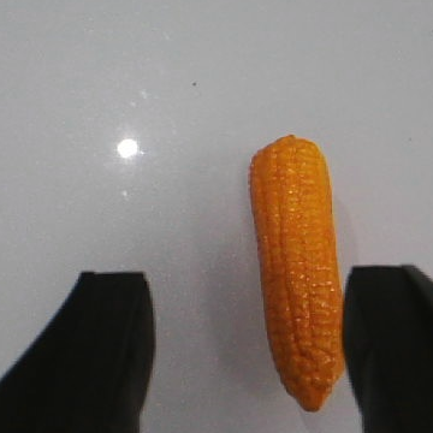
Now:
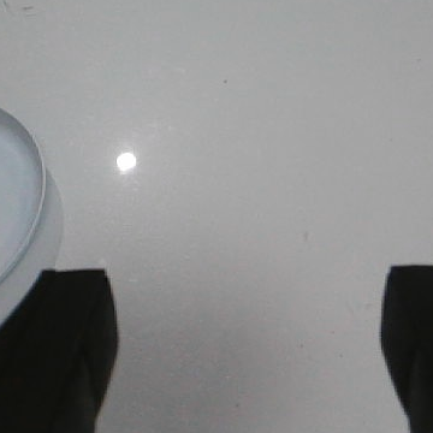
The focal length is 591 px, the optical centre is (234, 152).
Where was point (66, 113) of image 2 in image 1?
[2, 138]
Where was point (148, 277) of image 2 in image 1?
hidden
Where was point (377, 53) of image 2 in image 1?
[361, 19]
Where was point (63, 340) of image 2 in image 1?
on the gripper
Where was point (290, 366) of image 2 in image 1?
out of view
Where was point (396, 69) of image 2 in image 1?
[386, 36]
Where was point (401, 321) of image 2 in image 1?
on the gripper
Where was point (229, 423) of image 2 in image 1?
out of view
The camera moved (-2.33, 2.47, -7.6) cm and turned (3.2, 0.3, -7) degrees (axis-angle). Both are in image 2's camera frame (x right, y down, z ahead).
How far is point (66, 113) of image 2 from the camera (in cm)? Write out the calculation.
Match in image 1: (2, 138)
Lens distortion: small
With the camera's turn undone = (2, 138) rotated by (-3.2, -0.3, 7) degrees = (0, 143)
Shift in x = 0 - 66 = -66 px
Pixels from centre = 0 - 234 = -234 px
Depth = (focal length × move right - pixels from centre × move ahead) / shift = (591 × (-2.33) - (-234) × (-7.6)) / (-66) = (-1377.03 - 1778.4) / (-66) = -3155.43 / (-66) = 47.8 cm
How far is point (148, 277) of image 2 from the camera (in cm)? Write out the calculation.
Match in image 1: hidden, so can't triangulate
Estimated depth ≈ 40.4 cm
